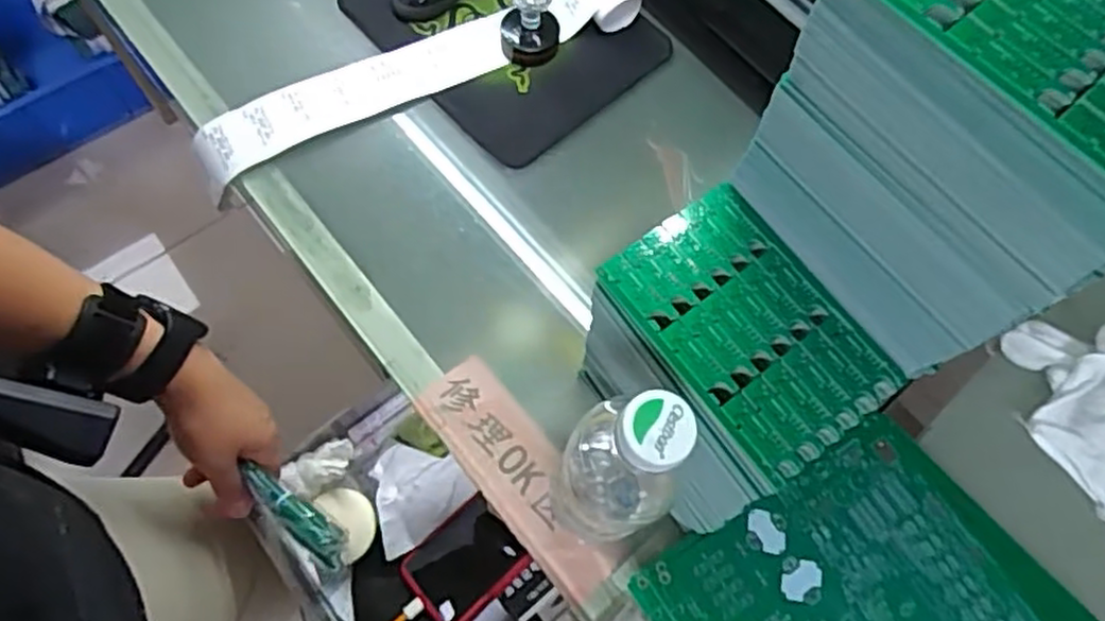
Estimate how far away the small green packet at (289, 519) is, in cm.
50.0
